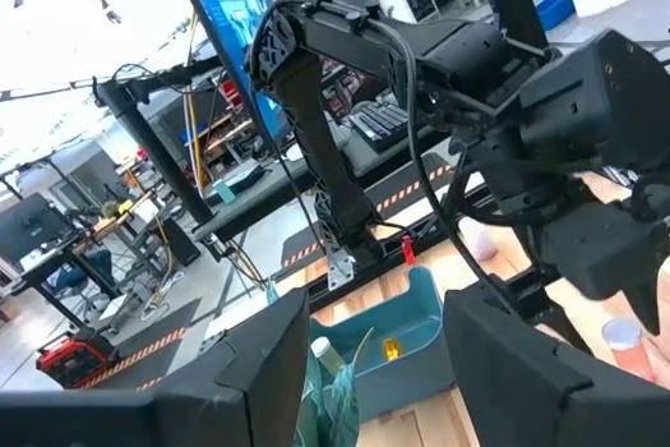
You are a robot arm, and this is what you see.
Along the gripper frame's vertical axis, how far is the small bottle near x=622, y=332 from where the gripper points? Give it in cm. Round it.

Down: 12 cm

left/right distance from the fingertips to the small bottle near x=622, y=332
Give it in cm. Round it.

Right: 21 cm

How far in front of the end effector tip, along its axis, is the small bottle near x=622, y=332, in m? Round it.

Approx. 0.18 m

